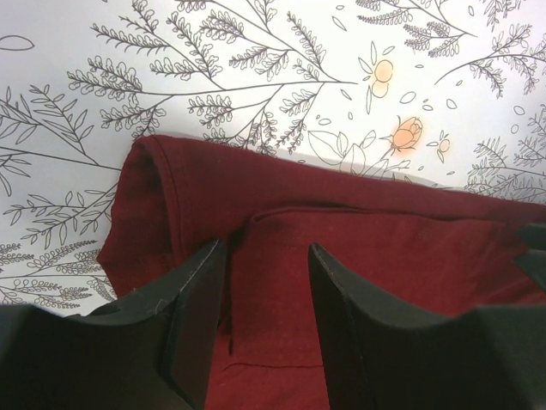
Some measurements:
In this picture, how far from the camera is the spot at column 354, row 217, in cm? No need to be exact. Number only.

17

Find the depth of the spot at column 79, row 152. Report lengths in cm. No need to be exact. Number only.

13

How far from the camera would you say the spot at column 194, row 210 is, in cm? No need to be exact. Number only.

14

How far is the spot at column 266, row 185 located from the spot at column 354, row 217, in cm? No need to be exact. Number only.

5

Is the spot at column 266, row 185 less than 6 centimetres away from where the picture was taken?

No

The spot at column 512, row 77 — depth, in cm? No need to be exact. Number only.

19

